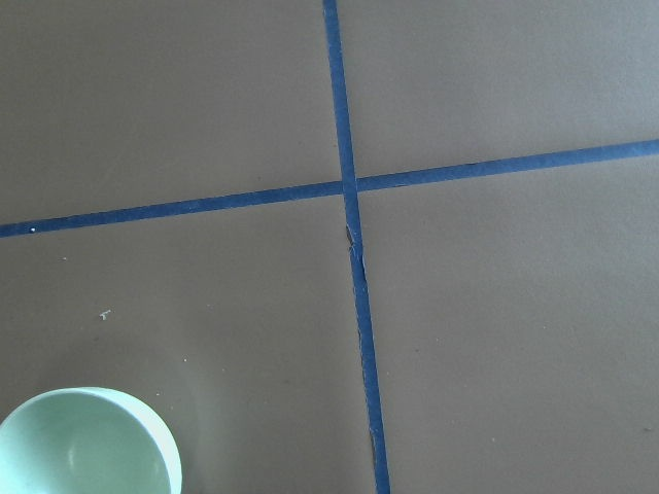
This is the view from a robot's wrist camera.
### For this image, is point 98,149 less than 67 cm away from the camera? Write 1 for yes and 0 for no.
1

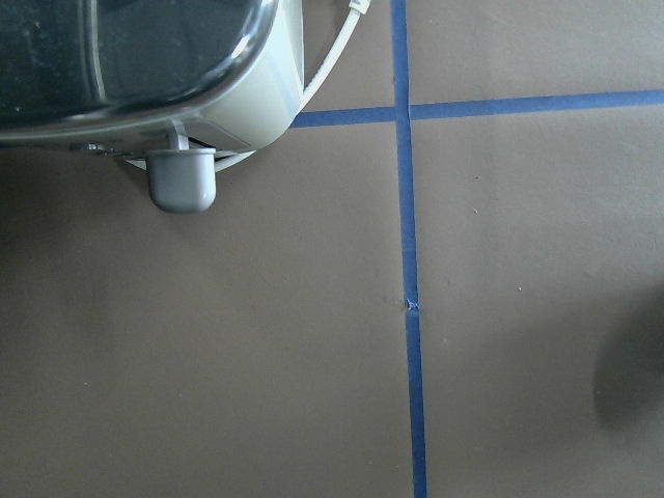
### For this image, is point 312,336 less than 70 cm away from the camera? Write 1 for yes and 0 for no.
1

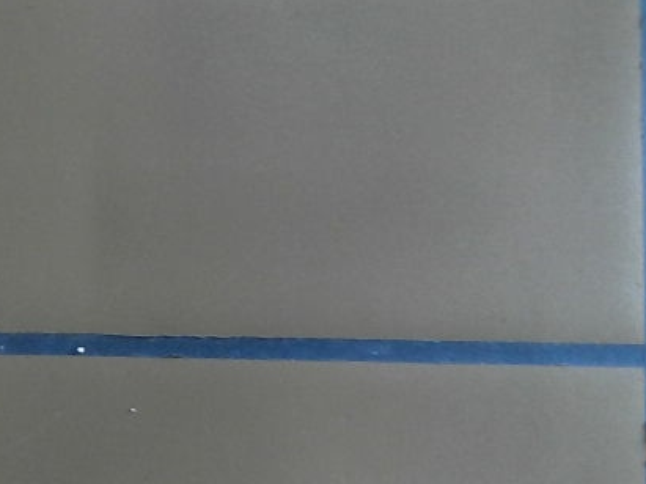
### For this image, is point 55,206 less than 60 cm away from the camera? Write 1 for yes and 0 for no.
1

